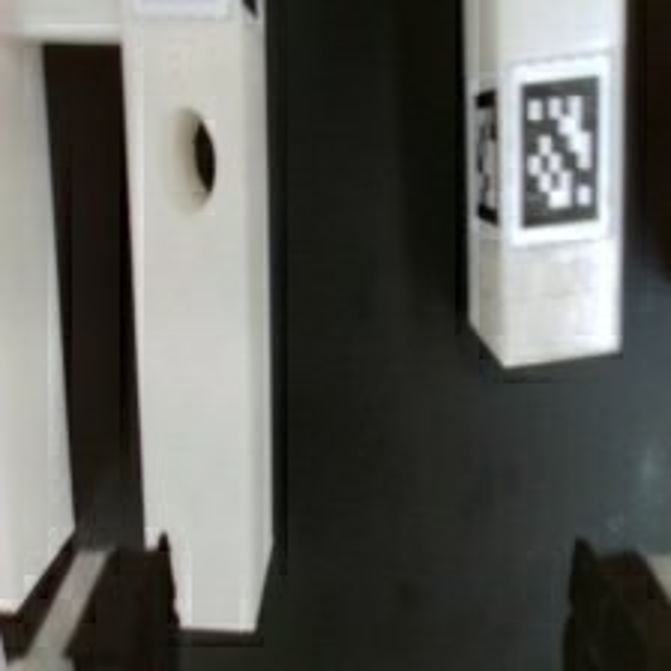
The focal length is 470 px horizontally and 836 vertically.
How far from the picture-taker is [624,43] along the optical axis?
143mm

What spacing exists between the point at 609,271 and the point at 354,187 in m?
0.073

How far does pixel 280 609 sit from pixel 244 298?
75mm

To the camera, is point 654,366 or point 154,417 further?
point 654,366

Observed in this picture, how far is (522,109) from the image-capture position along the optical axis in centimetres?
11.7

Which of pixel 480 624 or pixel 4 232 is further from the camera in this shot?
pixel 480 624

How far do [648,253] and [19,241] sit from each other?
193 millimetres

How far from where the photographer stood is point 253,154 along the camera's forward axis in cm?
13.1

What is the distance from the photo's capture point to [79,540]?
0.170 metres

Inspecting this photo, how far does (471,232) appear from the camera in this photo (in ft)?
0.483

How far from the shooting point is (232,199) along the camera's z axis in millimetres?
123

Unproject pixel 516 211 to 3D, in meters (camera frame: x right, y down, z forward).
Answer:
(0.045, -0.017, 0.120)

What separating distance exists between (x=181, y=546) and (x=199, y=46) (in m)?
0.076

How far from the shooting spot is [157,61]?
0.120m

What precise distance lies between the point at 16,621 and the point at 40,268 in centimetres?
8.2

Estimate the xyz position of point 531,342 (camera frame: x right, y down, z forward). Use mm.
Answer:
(50, 2, 123)

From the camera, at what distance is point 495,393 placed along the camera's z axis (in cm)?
15.7

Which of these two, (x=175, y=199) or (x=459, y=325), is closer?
(x=175, y=199)

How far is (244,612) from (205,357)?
4.3cm

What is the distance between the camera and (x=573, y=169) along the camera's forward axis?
4.66 inches

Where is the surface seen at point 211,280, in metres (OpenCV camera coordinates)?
(-0.034, -0.007, 0.126)
